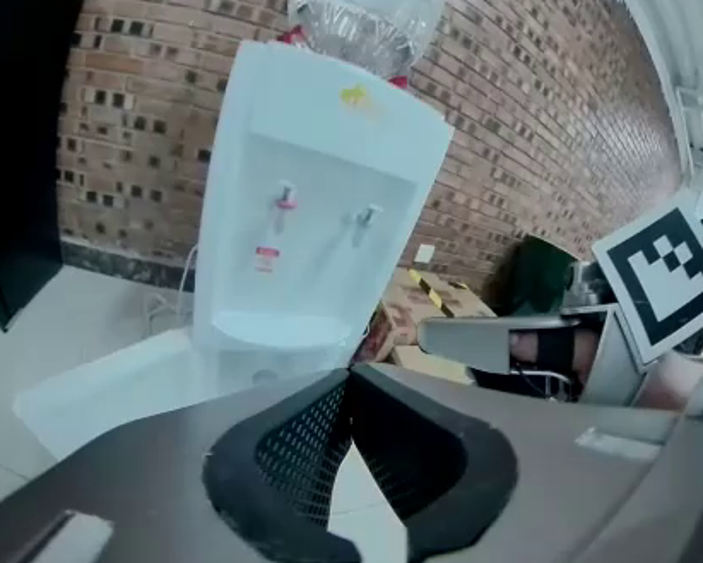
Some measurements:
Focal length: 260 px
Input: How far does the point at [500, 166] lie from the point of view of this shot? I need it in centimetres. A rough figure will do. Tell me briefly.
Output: Somewhere near 99 cm.
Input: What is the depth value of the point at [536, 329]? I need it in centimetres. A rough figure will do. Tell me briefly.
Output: 12 cm from the camera.
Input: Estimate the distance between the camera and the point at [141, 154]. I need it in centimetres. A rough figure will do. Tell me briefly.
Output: 61 cm.
